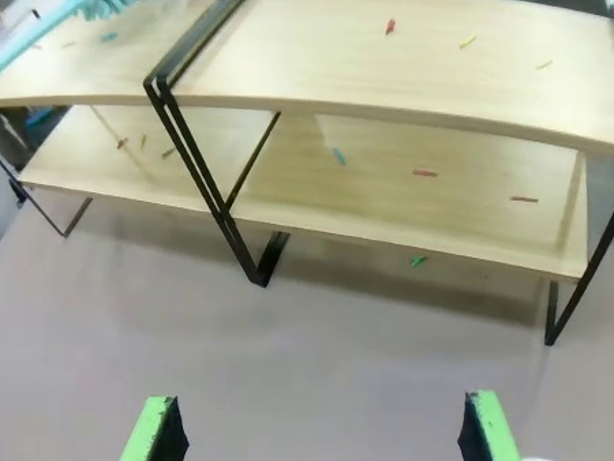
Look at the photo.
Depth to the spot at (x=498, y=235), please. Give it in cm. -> 47.7 cm
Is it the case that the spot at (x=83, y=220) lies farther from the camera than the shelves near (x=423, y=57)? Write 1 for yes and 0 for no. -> 1
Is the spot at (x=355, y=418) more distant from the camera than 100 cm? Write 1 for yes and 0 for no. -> 0
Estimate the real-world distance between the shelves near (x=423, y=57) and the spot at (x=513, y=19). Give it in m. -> 0.112 m
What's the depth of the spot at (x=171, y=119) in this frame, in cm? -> 44.2 cm
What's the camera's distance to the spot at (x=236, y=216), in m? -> 0.563 m
